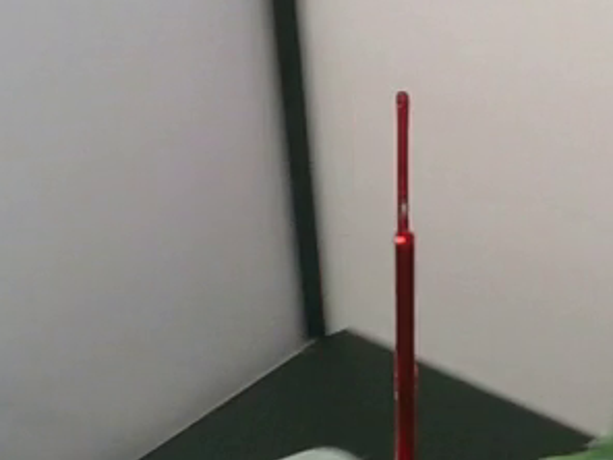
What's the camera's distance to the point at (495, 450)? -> 0.857 m
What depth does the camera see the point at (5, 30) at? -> 0.733 m
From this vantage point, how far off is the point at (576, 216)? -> 0.777 m
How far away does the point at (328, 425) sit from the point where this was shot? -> 0.935 m
